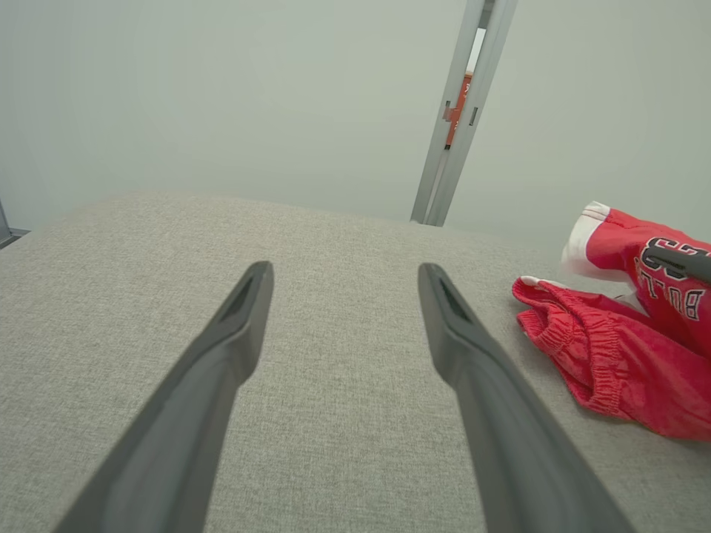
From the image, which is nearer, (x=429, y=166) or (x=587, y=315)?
(x=587, y=315)

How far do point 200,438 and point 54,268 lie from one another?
0.345 metres

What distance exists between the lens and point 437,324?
93mm

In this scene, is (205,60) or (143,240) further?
(205,60)

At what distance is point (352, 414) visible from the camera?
23.4 centimetres

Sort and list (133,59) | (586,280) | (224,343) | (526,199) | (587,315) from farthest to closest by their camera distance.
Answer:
1. (526,199)
2. (133,59)
3. (586,280)
4. (587,315)
5. (224,343)

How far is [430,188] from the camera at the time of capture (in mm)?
812

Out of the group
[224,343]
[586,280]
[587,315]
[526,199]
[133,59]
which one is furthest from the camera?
[526,199]

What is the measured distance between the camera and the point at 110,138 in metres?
0.733

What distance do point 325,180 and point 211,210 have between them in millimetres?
389

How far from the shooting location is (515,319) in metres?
0.339

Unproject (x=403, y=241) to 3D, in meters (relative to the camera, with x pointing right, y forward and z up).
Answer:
(0.058, 0.444, 0.031)

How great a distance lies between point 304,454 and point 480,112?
0.718 meters

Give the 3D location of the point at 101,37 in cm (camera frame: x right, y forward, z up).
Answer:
(-48.7, 63.3, 44.2)

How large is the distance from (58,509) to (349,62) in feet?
2.416

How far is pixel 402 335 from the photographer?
0.296 meters

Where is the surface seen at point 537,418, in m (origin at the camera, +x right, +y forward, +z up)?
(0.033, 0.067, -0.027)

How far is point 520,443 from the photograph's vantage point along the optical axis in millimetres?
64

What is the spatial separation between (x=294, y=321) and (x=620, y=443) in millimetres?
243

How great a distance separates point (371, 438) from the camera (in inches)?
8.79

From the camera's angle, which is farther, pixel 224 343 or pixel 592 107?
pixel 592 107

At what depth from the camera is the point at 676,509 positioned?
221 mm

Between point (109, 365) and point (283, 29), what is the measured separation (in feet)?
2.151
